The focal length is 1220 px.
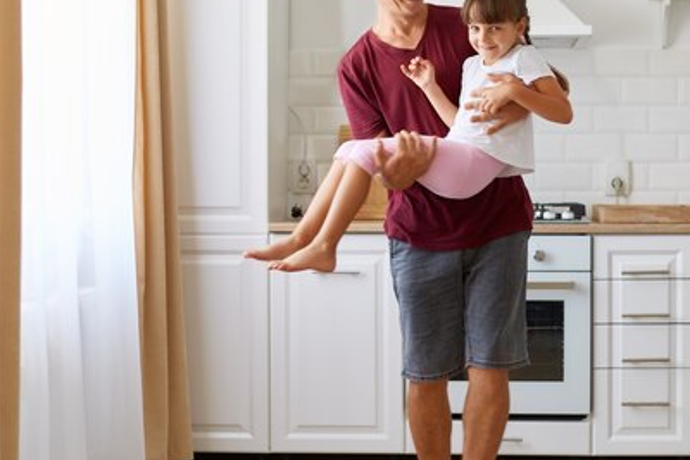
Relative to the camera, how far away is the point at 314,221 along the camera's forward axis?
2.77 meters

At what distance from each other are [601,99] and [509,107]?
1.82 m

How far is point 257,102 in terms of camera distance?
414 centimetres

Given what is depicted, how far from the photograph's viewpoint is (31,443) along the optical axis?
2.98 metres

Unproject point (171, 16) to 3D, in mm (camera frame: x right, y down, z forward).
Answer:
(-586, -723, 4145)

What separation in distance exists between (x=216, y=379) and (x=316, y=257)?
5.34 feet

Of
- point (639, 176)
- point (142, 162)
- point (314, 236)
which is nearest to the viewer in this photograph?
point (314, 236)

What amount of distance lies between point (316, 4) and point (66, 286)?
1921 millimetres

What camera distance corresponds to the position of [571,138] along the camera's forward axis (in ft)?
15.1

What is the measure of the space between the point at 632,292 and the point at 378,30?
1404mm

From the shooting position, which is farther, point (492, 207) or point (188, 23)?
point (188, 23)

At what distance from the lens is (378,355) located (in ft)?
13.4

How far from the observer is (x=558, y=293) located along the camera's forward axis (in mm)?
4027

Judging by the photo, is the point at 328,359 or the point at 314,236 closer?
the point at 314,236

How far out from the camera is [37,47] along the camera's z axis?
3.01 meters

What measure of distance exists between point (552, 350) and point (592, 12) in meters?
1.38

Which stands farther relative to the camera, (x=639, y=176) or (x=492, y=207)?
(x=639, y=176)

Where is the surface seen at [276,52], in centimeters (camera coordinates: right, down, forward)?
(-24, -64, 439)

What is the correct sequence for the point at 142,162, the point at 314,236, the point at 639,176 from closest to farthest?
the point at 314,236 → the point at 142,162 → the point at 639,176

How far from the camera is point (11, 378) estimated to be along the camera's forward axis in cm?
252

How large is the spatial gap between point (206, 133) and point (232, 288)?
0.53 m

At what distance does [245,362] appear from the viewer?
413cm

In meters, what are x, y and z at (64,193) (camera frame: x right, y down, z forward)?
(-0.72, -0.09, 3.19)
